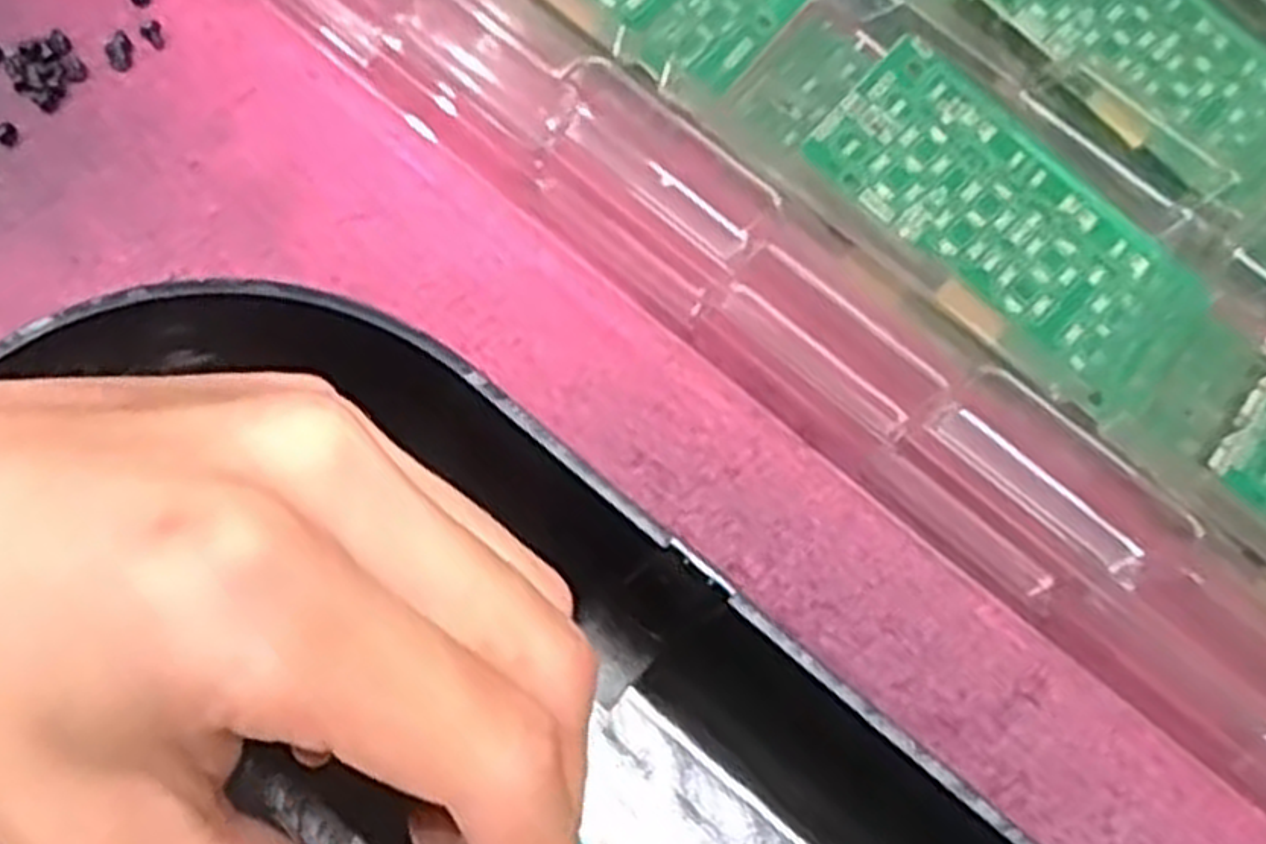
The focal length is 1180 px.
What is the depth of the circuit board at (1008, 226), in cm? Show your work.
Endpoints: (852, 86), (1167, 377)
True size ≈ 9.8 cm
Apparent size = √((1167 - 852)² + (377 - 86)²) = 429 px
Depth = focal length × true size / apparent size = 1180 × 9.8 / 429 = 27.0 cm
